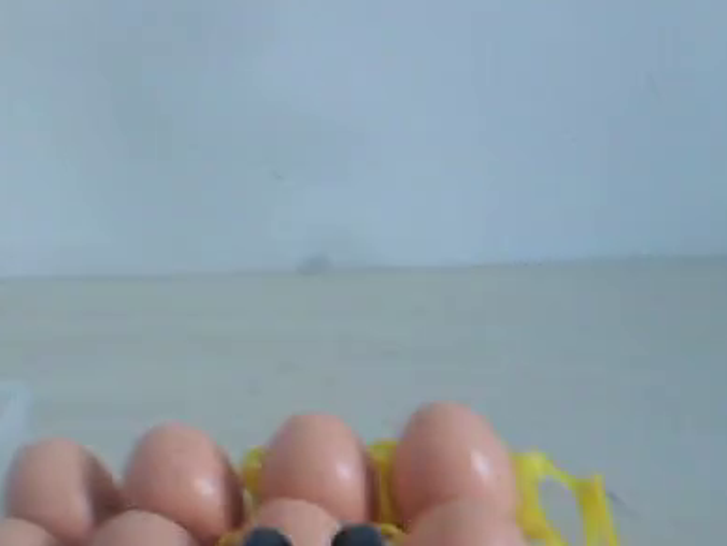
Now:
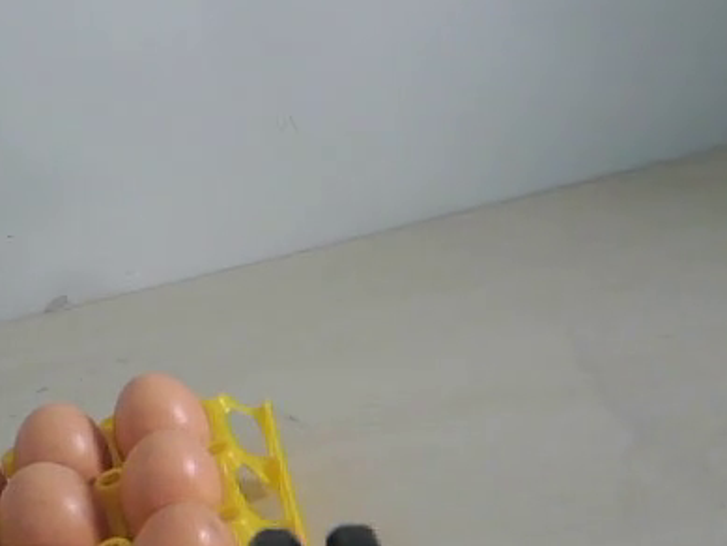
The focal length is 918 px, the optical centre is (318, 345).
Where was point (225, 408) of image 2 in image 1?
[539, 473]
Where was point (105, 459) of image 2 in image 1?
[371, 501]
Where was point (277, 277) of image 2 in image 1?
[593, 293]
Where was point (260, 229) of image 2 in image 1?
[583, 228]
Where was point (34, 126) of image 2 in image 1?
[347, 60]
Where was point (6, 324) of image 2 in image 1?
[261, 280]
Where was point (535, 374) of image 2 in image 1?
out of view
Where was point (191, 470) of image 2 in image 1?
out of view
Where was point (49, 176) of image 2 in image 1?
[349, 122]
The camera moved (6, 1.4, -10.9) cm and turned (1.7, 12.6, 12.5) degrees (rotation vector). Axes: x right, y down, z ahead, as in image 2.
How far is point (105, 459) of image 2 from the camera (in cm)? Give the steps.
Match in image 1: (371, 501)
Lens distortion: small
Without the rotation = (371, 501) rotated by (-1.7, -12.6, -12.5) degrees = (205, 537)
Shift in x = 205 - 105 = 100 px
Pixels from centre = 205 - 318 = -113 px
Depth = (focal length * move right - pixels from centre * move ahead) / shift = (918 * 6 - (-113) * (-10.9)) / 100 = (5508 - 1231.7) / 100 = 4276.3 / 100 = 42.8 cm
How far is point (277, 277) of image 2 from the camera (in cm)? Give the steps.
Match in image 1: (593, 293)
Lens distortion: small
Without the rotation = (593, 293) rotated by (-1.7, -12.6, -12.5) degrees = (371, 287)
Shift in x = 371 - 277 = 94 px
Pixels from centre = 371 - 318 = 53 px
Depth = (focal length * move right - pixels from centre * move ahead) / shift = (918 * 6 - 53 * (-10.9)) / 94 = (5508 - (-577.7)) / 94 = 6085.7 / 94 = 64.7 cm
